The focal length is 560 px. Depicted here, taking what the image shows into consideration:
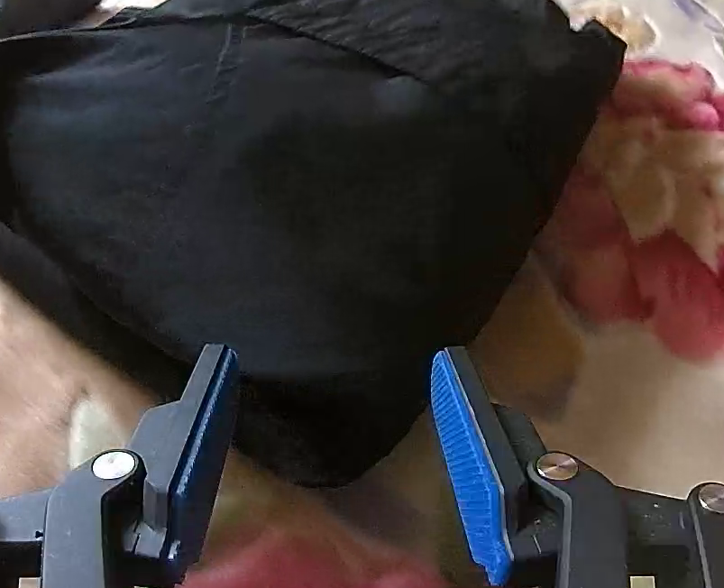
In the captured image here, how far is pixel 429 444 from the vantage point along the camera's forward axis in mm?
193

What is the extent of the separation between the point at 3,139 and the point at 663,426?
26.5 cm

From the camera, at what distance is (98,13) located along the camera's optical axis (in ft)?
1.63

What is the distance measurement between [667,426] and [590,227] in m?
0.11

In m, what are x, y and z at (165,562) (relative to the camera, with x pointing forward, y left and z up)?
(0.065, 0.024, -0.035)

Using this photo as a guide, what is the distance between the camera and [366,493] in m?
0.18

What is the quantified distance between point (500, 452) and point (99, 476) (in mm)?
59

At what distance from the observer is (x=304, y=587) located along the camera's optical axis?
0.16 meters

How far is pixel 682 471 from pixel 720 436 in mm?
25

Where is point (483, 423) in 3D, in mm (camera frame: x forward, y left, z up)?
(91, -20, -21)

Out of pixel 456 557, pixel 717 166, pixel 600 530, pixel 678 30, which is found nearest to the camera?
pixel 600 530

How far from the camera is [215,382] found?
0.10 metres

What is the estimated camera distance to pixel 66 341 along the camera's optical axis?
0.22 m

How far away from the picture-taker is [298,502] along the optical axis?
0.18m

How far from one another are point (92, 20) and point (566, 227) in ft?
1.65

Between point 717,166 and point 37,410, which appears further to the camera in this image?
point 717,166

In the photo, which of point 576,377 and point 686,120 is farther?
point 686,120

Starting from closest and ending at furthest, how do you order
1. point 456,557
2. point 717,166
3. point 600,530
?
point 600,530 → point 456,557 → point 717,166

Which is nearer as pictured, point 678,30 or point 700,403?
point 700,403

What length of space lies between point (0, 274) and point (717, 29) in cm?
59.3

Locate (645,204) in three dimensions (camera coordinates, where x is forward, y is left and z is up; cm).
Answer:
(28.0, -15.4, 4.4)

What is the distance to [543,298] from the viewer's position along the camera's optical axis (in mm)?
245

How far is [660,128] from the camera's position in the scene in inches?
12.65
